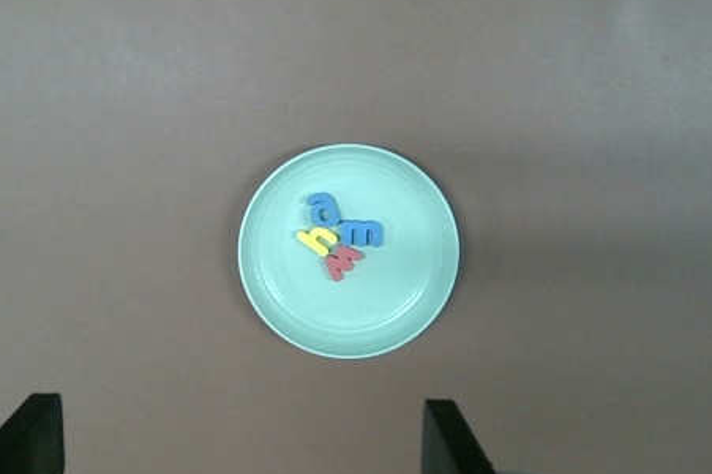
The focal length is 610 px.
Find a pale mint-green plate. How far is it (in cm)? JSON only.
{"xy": [367, 313], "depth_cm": 58.6}
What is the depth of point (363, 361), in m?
0.599
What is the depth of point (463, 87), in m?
0.557
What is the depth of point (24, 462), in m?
0.127
